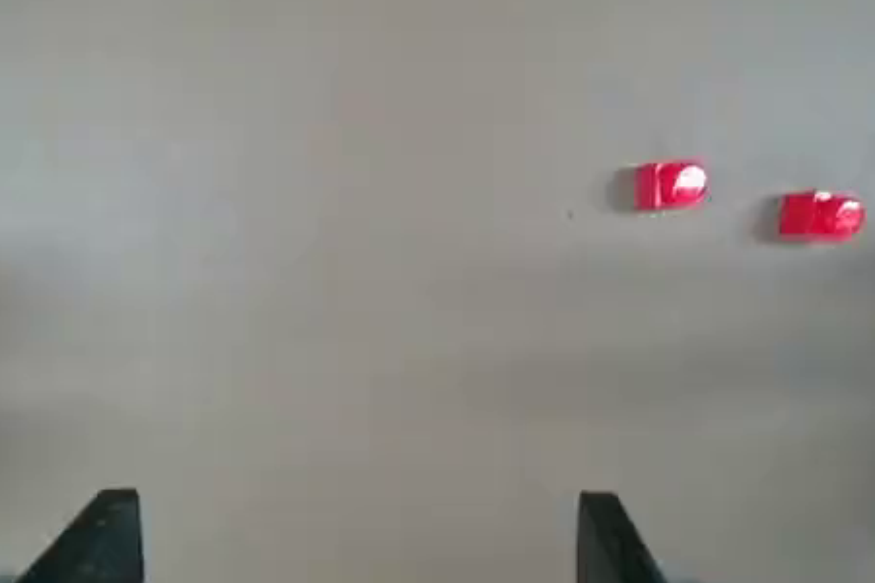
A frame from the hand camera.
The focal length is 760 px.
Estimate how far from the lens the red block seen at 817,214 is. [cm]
53.2
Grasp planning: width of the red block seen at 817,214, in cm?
3.5
